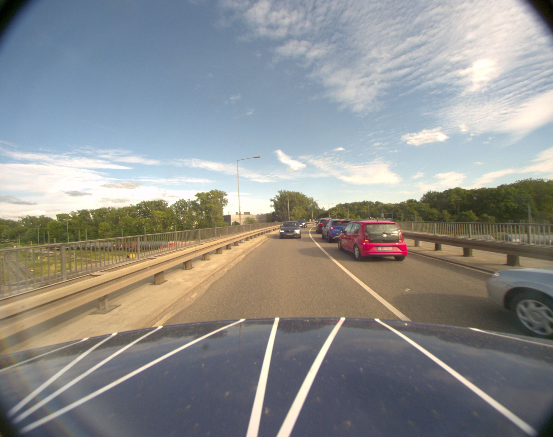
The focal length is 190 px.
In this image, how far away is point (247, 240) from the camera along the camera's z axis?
44.5 feet

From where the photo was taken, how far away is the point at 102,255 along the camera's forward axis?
607 cm

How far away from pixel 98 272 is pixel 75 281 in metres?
0.58

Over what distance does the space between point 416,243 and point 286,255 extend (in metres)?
6.00

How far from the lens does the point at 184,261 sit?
521 cm

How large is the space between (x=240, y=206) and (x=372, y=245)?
17344mm

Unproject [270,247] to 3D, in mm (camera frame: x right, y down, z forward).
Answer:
(-405, 1618, 11653)

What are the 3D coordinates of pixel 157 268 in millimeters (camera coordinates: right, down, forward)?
(-2467, 973, 3976)

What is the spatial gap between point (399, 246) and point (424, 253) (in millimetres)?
3180

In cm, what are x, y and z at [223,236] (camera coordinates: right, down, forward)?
(-450, 135, 1615)

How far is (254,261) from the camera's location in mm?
7860

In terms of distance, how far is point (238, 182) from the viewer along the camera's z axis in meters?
22.0

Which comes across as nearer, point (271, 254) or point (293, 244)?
point (271, 254)

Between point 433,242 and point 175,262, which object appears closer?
point 175,262

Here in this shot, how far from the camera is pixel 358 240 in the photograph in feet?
22.7

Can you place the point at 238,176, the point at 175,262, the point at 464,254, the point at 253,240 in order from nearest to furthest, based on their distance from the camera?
the point at 175,262
the point at 464,254
the point at 253,240
the point at 238,176

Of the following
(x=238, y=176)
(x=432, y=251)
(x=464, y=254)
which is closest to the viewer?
(x=464, y=254)

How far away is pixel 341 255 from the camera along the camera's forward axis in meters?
8.76

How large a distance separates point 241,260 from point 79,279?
4826 mm

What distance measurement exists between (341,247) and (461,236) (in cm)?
671

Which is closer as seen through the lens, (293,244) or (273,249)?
(273,249)

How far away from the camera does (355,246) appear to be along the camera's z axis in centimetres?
695

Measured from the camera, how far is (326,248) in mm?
10813
